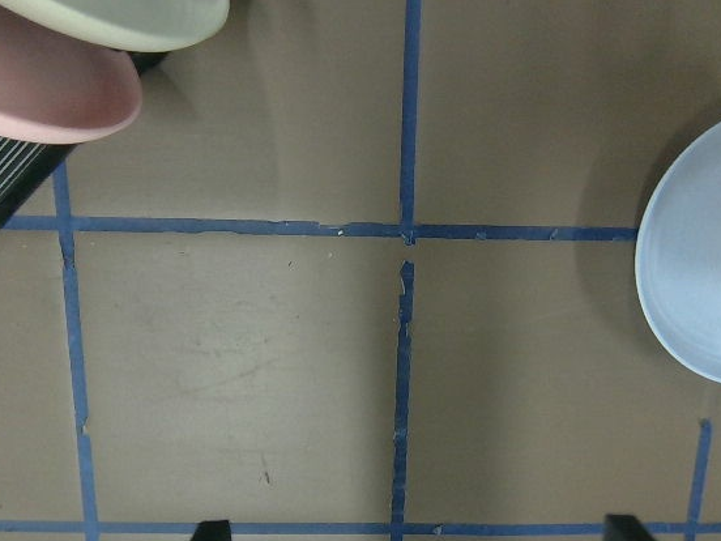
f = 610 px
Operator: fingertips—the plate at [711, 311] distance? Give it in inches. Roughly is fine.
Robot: 15 inches
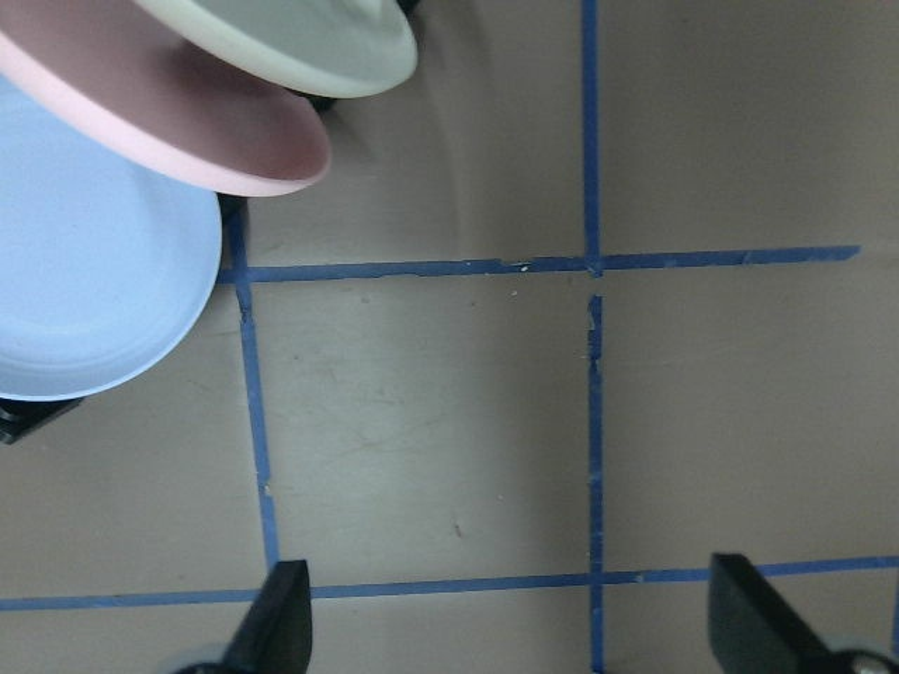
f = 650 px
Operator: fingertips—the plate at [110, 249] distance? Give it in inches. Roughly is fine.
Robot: 14 inches
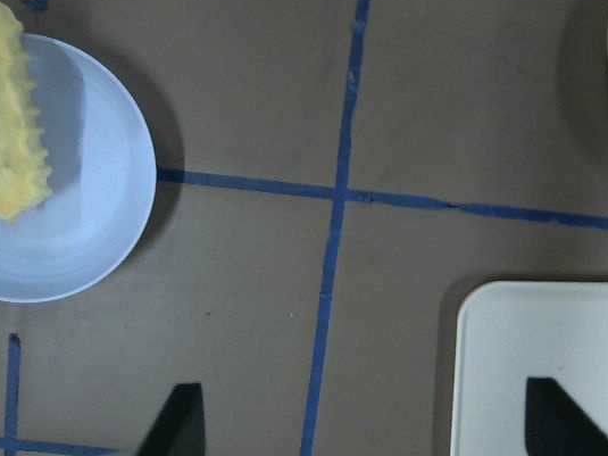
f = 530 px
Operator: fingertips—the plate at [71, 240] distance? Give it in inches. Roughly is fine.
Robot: 13 inches
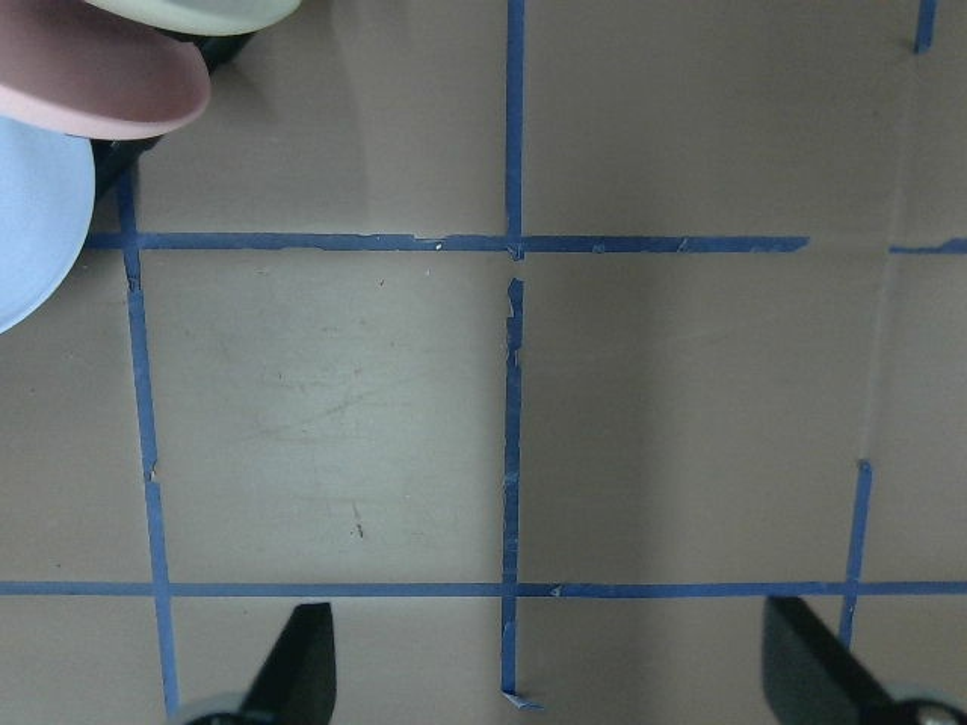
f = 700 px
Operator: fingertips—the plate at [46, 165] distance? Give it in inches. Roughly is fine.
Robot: 16 inches
